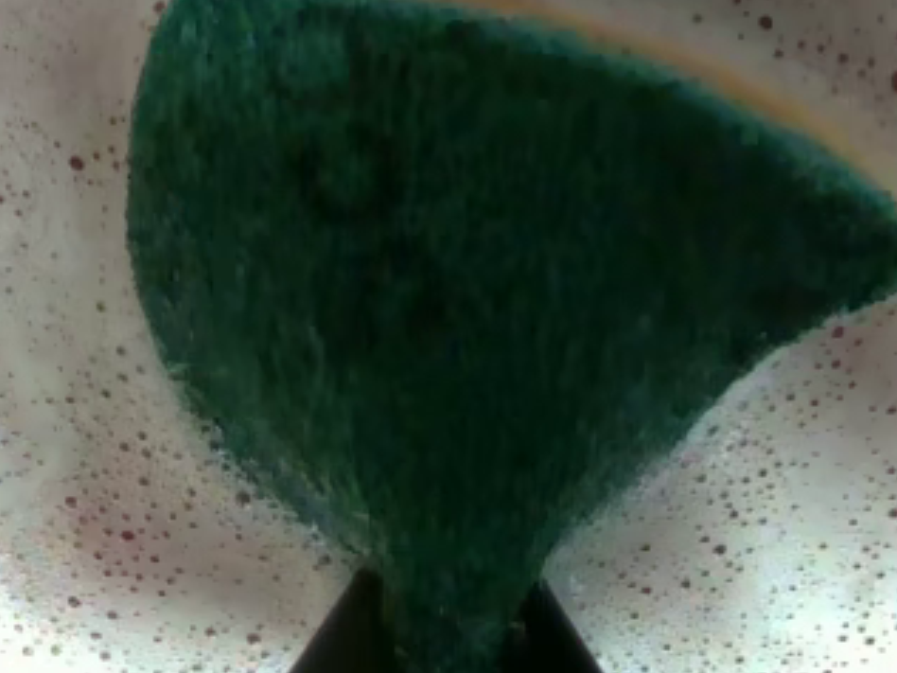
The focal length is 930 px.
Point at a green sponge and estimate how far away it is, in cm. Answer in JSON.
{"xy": [466, 322], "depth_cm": 8.3}
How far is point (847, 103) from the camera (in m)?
0.087
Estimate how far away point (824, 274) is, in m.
0.086
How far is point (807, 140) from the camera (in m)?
0.086
